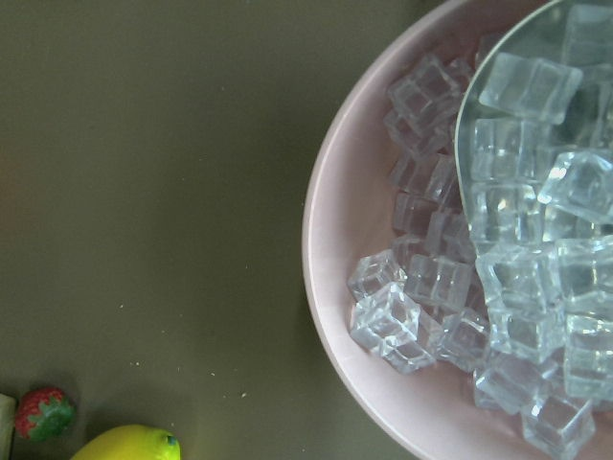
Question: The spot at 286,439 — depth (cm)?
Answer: 28.9 centimetres, roughly.

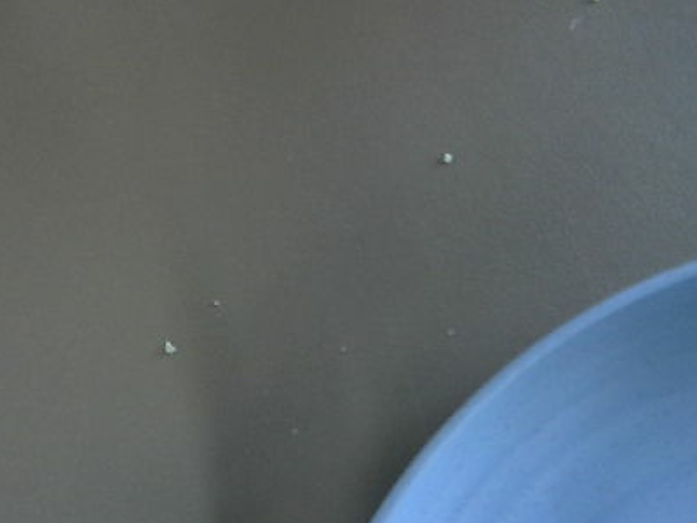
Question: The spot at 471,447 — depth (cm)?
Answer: 15.8 centimetres, roughly.

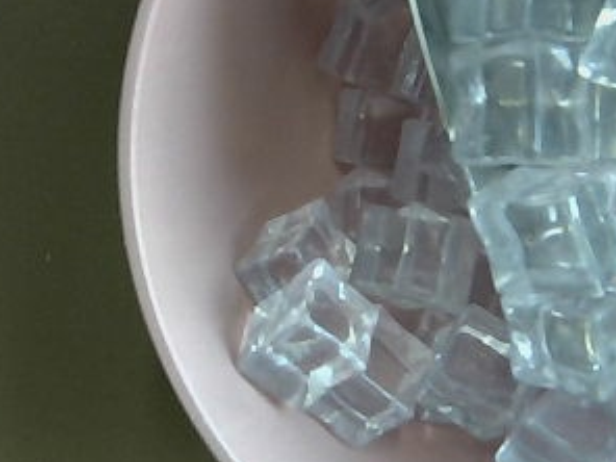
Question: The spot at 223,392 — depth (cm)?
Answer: 20.5 centimetres, roughly.

